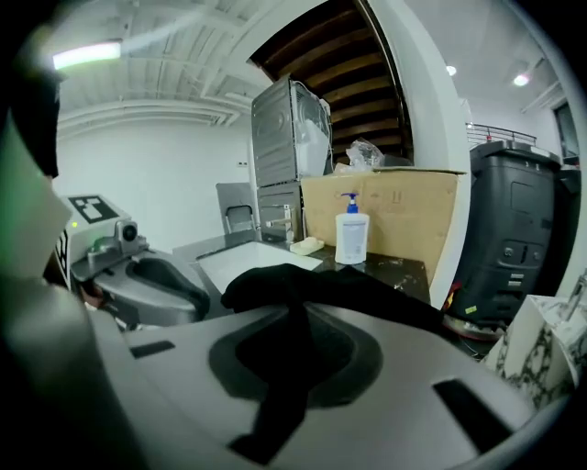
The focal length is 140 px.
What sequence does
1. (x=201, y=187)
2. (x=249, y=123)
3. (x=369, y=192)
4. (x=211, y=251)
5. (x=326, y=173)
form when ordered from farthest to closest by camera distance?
(x=249, y=123)
(x=201, y=187)
(x=326, y=173)
(x=211, y=251)
(x=369, y=192)

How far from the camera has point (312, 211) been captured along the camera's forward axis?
0.56 metres

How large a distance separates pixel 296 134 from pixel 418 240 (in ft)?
3.04

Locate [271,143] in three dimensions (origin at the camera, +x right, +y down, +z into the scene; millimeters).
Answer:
(-198, -684, 940)

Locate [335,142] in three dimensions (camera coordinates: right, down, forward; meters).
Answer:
(0.605, -1.463, 1.966)

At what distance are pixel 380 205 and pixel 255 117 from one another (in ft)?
4.20

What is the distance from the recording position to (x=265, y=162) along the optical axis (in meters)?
1.03

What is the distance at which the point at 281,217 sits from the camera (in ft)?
3.47

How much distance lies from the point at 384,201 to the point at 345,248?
179 millimetres

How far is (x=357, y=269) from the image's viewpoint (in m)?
0.36

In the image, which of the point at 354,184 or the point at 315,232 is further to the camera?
the point at 315,232

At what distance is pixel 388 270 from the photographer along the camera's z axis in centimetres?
32.9

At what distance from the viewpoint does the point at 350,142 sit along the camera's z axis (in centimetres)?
186.3

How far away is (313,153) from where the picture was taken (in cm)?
90.0

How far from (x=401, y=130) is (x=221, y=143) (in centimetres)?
285.0

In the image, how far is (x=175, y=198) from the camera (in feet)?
5.40

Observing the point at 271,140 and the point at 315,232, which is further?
the point at 271,140
